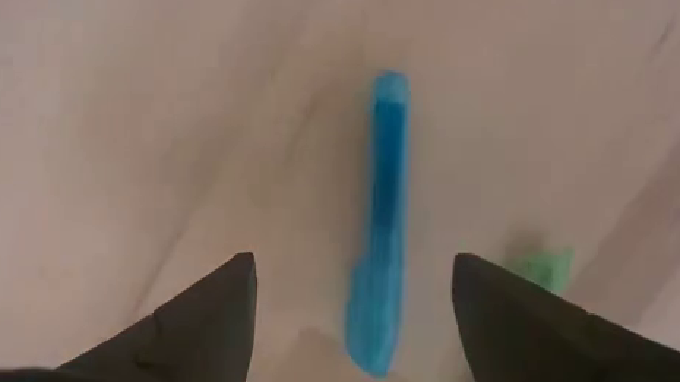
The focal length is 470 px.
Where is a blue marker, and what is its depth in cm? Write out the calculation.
Pixel: (379, 240)
Endpoints: (366, 372), (397, 74)
Apparent size = √((397 - 366)² + (372 - 74)²) = 300 px
Physical size ≈ 9.3 cm
Distance = focal length · physical size / apparent size = 470 · 9.3 / 300 = 14.6 cm
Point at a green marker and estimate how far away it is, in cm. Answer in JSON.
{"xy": [552, 270], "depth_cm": 15.0}
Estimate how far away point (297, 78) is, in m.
0.132
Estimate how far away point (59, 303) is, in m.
0.143
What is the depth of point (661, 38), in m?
0.135
